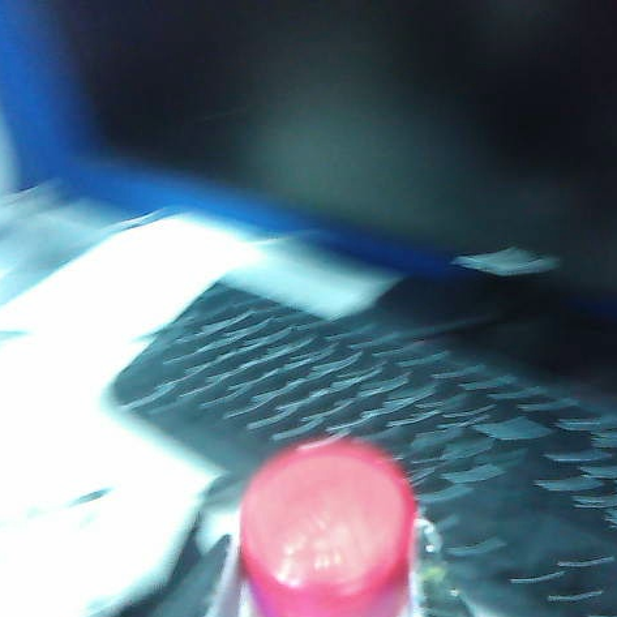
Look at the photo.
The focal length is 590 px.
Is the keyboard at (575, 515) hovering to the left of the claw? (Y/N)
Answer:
N
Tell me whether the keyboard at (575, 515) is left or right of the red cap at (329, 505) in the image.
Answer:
right
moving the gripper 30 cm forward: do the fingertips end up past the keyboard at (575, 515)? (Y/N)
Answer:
Y
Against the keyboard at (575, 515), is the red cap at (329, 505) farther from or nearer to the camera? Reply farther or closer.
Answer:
closer
